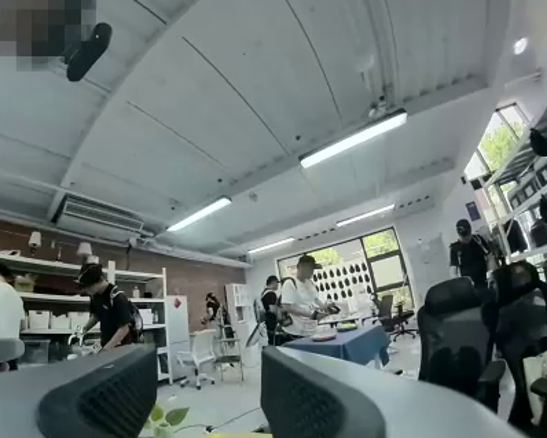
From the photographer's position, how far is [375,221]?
19.204 feet

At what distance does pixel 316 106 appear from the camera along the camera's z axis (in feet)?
6.97

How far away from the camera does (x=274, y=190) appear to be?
136.74 inches

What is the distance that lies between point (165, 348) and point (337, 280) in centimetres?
487.8

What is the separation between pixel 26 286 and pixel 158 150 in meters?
2.34

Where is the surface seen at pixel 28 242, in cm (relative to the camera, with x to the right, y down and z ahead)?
(-357.7, 24.6, 168.2)

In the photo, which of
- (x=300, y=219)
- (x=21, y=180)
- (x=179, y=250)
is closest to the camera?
(x=21, y=180)

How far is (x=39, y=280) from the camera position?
61.78 inches

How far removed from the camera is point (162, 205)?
306.4 cm

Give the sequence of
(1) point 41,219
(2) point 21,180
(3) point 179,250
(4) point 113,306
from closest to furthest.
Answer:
(4) point 113,306 < (2) point 21,180 < (1) point 41,219 < (3) point 179,250

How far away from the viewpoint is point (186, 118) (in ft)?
5.95

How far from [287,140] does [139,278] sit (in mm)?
3135

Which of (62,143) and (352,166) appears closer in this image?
(62,143)

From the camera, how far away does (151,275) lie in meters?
2.97

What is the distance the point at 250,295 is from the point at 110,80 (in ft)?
20.27

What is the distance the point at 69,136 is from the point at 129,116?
724 millimetres

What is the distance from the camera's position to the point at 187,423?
55.38 inches

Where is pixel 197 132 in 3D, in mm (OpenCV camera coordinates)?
(-750, -929, 2009)

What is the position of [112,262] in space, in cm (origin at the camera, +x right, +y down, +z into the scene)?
(-229.9, 61.3, 233.5)

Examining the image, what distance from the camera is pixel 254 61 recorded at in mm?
1519

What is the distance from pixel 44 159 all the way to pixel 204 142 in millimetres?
1926

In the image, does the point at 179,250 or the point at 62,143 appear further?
the point at 179,250
